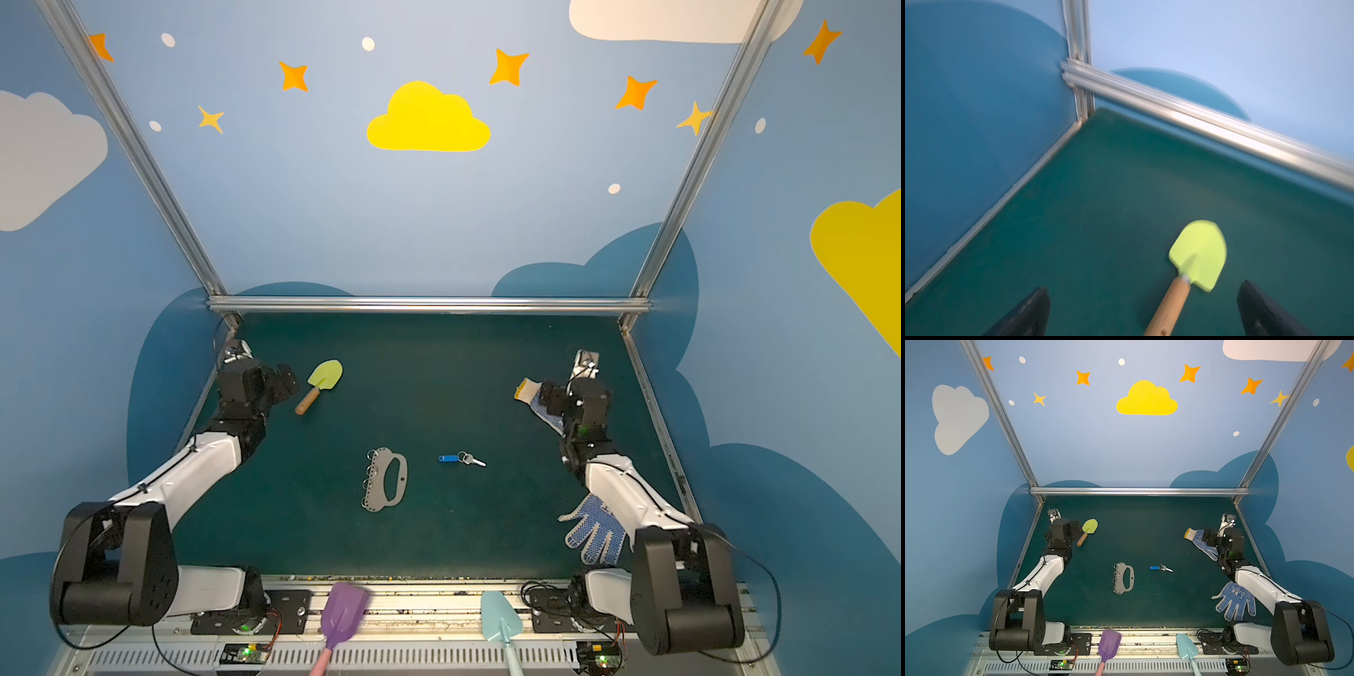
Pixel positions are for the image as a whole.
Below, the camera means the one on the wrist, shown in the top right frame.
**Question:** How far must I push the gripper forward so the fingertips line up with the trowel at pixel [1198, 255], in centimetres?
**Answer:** 14.5 centimetres.

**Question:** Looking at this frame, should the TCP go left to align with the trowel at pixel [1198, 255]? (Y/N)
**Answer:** N.

